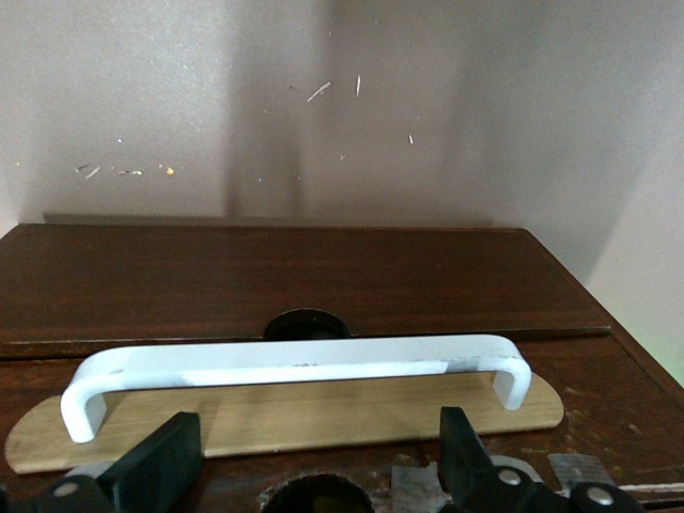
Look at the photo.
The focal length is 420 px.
In the wrist view, the vertical jog that puts the tool tip in line with the handle seen at (299, 363) is 0.03m up.
